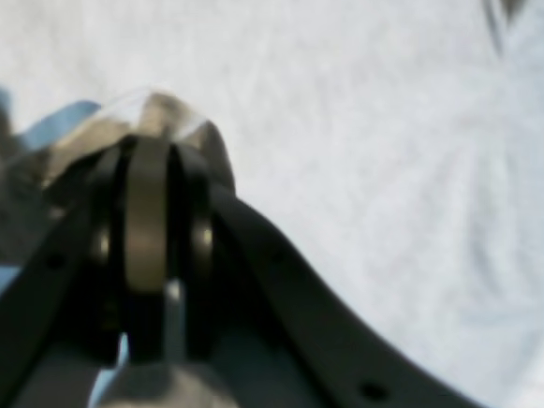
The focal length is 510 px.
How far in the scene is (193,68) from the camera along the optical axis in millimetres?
208

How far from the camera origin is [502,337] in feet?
1.216

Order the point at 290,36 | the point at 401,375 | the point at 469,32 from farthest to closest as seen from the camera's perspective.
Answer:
1. the point at 469,32
2. the point at 290,36
3. the point at 401,375

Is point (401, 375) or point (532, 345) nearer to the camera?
point (401, 375)

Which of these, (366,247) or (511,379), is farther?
(511,379)

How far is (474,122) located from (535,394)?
20.5 cm

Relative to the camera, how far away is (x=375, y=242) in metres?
0.285

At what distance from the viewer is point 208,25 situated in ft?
0.685

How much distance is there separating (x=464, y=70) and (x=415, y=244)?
106 millimetres

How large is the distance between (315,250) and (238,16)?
0.378ft

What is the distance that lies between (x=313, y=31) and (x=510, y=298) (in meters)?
0.231

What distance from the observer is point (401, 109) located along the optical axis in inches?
11.45

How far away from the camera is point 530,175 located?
1.252ft

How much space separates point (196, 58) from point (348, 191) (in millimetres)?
106

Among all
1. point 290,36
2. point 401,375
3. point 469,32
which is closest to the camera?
point 401,375

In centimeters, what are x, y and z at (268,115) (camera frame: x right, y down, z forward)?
(-0.3, -4.0, 23.4)

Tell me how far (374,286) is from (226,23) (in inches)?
6.15

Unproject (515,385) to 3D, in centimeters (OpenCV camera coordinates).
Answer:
(15.7, 12.1, 38.5)

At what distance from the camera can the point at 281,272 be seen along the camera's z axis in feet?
0.261

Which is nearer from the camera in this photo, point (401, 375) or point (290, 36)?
point (401, 375)

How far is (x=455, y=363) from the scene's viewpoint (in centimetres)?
33.7

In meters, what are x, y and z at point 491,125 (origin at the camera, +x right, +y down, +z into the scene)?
(0.129, -0.048, 0.346)

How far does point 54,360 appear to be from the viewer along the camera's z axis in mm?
66
